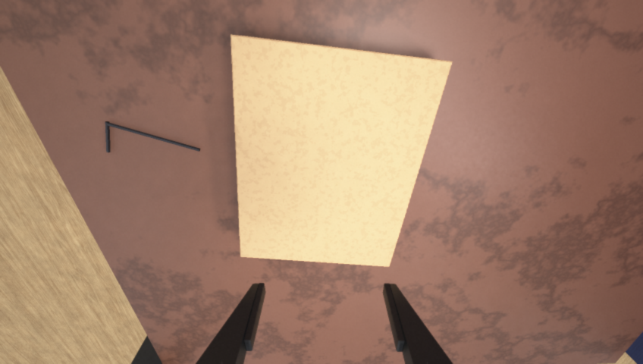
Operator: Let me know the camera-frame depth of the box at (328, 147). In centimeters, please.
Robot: 21 cm
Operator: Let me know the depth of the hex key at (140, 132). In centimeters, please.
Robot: 24 cm
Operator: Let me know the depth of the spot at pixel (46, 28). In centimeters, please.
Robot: 20 cm
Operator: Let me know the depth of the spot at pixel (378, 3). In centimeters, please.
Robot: 20 cm
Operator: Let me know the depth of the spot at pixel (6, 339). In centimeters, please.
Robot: 134 cm
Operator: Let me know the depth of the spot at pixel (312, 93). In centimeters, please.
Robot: 19 cm
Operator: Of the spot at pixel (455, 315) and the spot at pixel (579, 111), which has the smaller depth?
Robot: the spot at pixel (579, 111)
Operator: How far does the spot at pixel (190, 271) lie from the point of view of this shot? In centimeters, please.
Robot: 32 cm
